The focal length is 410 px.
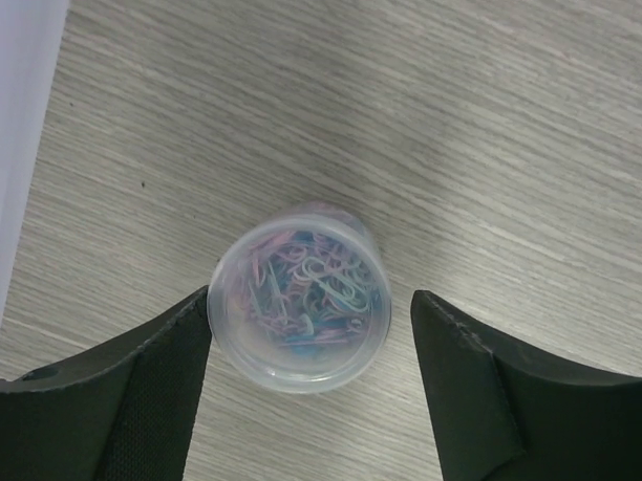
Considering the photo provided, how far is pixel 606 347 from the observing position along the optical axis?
0.180 meters

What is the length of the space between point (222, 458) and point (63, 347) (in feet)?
0.320

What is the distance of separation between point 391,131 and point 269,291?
8.2 cm

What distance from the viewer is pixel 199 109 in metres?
0.170

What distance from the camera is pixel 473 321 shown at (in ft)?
0.359

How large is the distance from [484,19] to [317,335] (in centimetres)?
13.2

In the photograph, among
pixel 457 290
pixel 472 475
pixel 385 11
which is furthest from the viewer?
pixel 457 290

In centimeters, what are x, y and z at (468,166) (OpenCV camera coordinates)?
(6.0, -3.0, 16.7)

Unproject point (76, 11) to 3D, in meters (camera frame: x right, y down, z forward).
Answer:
(-0.098, -0.092, 0.165)

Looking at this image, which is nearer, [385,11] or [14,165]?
[385,11]

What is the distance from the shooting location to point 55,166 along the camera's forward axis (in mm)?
181

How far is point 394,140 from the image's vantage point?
6.56 inches

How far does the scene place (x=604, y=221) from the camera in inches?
6.58

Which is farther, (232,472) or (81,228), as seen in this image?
(232,472)

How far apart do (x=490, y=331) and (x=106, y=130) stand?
16.8 centimetres

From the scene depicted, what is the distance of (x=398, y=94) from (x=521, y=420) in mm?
128

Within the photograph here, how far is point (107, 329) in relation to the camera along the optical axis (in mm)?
198

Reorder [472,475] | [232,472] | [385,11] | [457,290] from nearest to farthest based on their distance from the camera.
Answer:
[472,475] < [385,11] < [457,290] < [232,472]

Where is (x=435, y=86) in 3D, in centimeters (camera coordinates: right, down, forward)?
(4.5, -6.0, 16.1)

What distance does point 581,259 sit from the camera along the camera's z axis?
0.171 meters

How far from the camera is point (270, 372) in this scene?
141mm

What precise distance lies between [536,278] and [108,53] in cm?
20.2

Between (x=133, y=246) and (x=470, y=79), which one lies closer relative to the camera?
(x=470, y=79)
